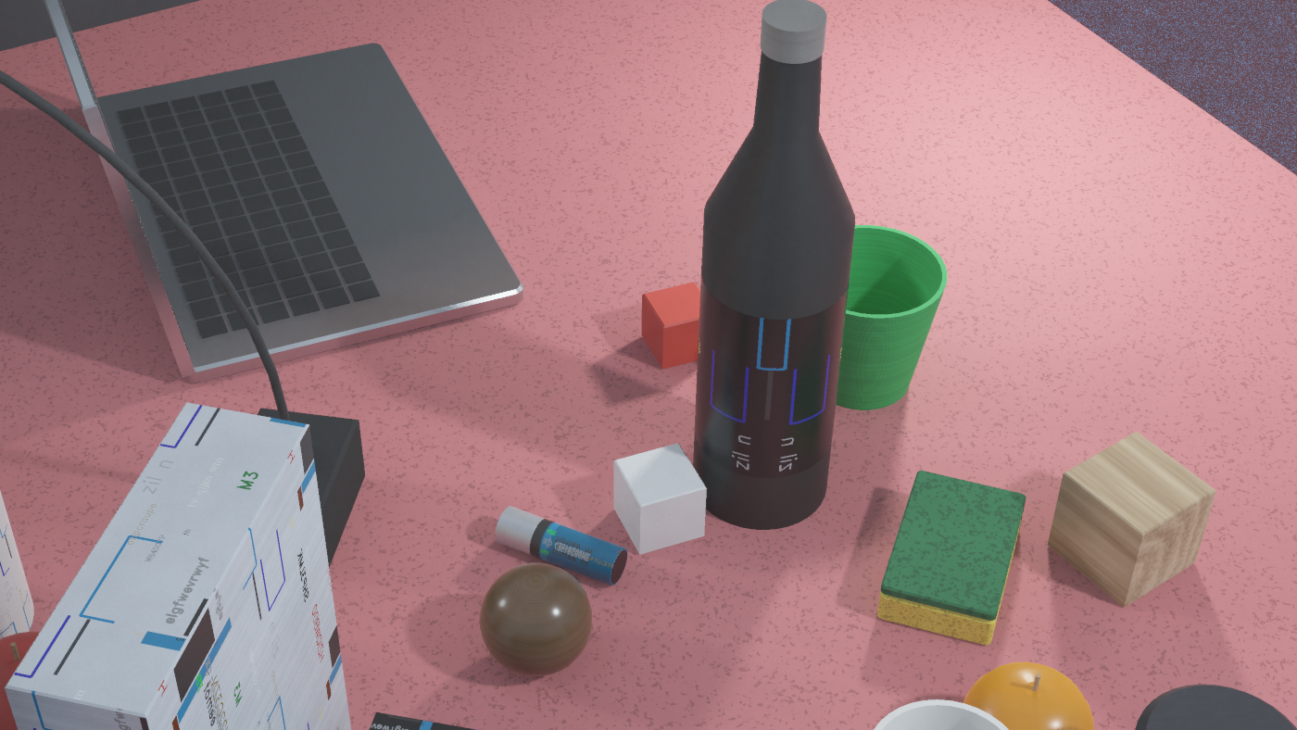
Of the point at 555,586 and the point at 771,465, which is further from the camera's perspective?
the point at 771,465

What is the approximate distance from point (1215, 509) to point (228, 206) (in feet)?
2.116

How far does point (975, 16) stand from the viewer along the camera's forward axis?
1.466 metres

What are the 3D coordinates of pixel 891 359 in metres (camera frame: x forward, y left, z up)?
(1.089, -0.139, 0.003)

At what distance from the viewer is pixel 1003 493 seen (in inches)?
40.70

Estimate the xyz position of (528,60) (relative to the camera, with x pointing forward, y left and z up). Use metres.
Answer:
(1.407, 0.089, 0.225)

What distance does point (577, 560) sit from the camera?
3.301 feet

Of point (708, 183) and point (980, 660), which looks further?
point (708, 183)

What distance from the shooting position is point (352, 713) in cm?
94.6

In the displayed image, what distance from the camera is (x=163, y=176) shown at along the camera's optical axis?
4.156 ft

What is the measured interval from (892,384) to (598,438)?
175mm

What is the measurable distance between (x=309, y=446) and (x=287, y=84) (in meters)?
0.630

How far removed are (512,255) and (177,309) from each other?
21.4 cm

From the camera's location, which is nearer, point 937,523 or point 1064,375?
point 937,523

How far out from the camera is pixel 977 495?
103.2cm

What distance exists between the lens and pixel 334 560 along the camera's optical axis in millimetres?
1024

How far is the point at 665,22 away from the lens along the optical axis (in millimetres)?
1451
